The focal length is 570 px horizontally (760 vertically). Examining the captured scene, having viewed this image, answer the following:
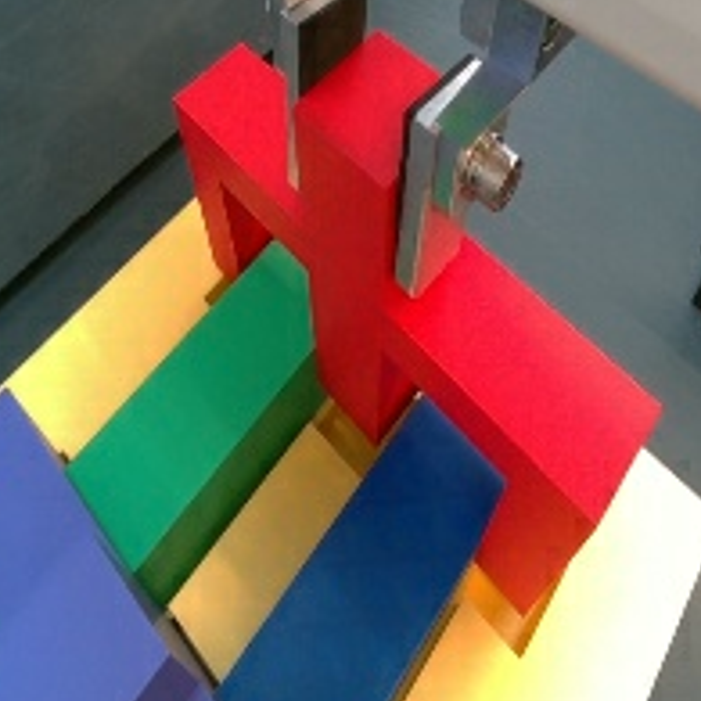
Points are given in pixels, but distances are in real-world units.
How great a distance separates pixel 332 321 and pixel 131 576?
3.11 inches

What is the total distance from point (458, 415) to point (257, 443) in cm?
8.0

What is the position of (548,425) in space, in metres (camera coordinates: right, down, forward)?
(0.046, 0.013, 0.132)

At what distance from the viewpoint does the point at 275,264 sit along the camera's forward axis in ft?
0.693

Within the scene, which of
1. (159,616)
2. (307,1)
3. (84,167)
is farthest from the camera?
(84,167)

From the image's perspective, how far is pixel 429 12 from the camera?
401mm

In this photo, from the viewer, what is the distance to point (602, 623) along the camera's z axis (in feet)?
0.634

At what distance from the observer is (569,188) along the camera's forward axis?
1.112 ft

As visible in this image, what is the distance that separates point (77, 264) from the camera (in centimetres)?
30.8

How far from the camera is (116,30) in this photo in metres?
0.310

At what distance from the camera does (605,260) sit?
0.319 m

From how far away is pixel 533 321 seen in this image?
0.144 meters

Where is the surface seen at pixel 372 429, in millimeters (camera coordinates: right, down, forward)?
(7, 21, 200)

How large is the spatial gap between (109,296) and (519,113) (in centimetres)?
26.6

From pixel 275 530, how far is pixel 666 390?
0.685 ft

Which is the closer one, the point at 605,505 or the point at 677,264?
the point at 605,505

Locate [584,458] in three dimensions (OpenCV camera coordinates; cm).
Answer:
(5.3, 1.8, 13.0)

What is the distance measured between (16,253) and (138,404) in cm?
15.9

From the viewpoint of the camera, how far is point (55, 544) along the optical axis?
15.5 cm

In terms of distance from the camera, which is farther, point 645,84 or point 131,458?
point 645,84

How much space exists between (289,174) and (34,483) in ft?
0.329

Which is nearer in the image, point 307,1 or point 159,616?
point 307,1

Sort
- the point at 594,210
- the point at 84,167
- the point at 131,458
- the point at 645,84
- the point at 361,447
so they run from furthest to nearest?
the point at 645,84, the point at 594,210, the point at 84,167, the point at 361,447, the point at 131,458
